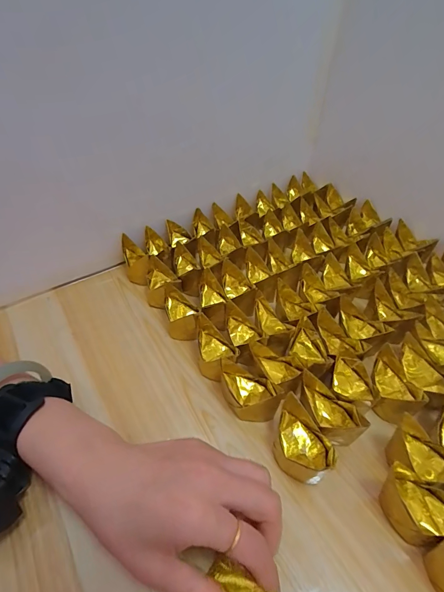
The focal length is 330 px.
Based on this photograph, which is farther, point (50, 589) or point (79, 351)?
point (79, 351)

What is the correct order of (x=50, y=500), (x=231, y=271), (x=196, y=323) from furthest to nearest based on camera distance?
(x=231, y=271) > (x=196, y=323) > (x=50, y=500)

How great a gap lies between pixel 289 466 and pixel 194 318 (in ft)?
0.479

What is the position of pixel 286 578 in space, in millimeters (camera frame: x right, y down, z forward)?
(40, 175, 206)

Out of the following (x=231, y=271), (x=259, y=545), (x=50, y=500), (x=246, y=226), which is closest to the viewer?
(x=259, y=545)

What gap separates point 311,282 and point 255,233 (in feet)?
0.375

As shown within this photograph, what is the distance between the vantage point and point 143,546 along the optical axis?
0.592 feet

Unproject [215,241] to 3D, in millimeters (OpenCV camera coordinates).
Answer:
(-8, -71, 433)

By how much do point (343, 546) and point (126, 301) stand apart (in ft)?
1.002

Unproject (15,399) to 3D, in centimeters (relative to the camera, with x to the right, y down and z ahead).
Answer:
(-14.3, 7.2, 23.1)

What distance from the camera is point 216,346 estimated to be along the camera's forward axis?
31.4cm

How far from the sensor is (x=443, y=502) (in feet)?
0.718

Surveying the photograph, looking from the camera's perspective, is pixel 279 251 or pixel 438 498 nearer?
pixel 438 498

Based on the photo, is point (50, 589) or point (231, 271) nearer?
point (50, 589)

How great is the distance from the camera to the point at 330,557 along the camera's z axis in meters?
0.217

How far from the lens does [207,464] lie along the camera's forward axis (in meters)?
0.203

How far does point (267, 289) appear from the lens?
0.372 meters

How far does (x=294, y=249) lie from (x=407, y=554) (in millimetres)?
306

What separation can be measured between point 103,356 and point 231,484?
192 mm

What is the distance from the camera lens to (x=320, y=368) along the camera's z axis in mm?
274

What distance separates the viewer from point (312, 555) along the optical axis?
0.712 feet

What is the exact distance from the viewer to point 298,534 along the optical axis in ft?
0.737

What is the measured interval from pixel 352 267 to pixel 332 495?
25.1 cm
